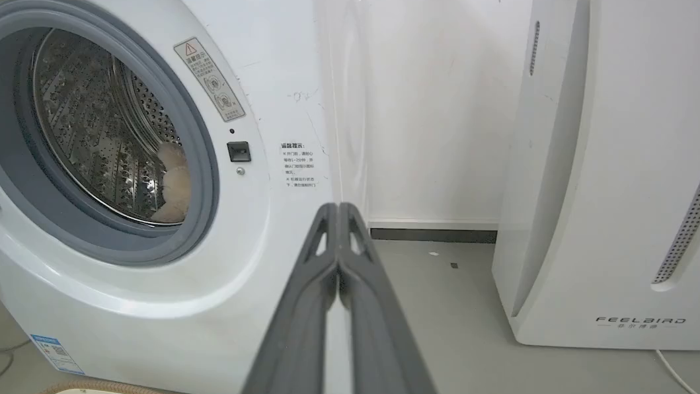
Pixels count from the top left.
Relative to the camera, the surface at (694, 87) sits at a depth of 37.7 centimetres.
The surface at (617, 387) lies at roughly 56.5 centimetres from the camera.
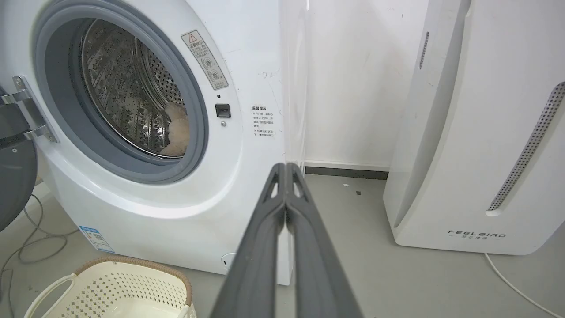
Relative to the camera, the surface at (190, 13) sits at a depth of 27.3 centimetres.
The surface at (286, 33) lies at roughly 26.7 centimetres from the camera.
